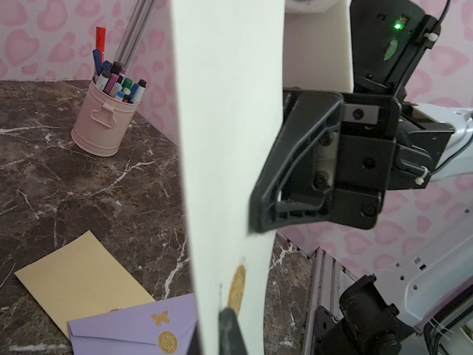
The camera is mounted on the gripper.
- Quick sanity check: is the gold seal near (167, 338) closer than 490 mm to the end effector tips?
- Yes.
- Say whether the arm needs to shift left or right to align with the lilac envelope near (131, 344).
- Left.
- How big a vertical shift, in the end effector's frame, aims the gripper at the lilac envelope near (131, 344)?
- 249 mm down.
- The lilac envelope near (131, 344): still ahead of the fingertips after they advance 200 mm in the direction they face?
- No.
